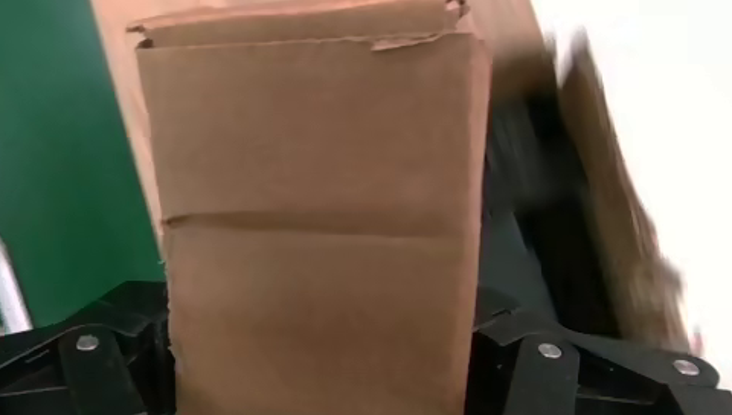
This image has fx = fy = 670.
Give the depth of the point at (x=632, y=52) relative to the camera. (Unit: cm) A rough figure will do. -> 58 cm
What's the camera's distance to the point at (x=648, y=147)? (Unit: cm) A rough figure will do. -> 59 cm
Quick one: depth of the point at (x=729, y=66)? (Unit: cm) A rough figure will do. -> 57 cm
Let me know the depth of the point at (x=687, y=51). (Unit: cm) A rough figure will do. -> 57 cm
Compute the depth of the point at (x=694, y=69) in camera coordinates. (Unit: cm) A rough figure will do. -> 57 cm
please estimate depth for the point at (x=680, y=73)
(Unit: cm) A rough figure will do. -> 57 cm
